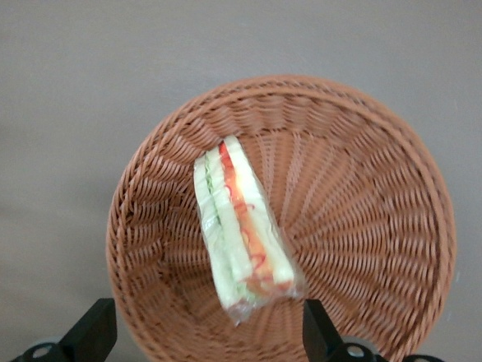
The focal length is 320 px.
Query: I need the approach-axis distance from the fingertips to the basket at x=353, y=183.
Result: The forward offset of the basket at x=353, y=183 from the gripper's fingertips along the gripper's axis is 5.7 inches.
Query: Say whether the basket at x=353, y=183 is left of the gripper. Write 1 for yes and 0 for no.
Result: 0
